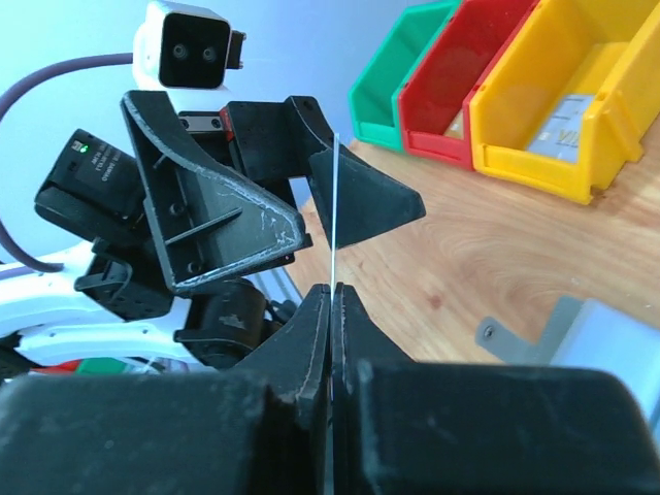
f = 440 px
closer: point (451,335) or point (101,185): point (101,185)
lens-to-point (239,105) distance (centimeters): 26.2
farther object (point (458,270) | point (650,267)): point (458,270)
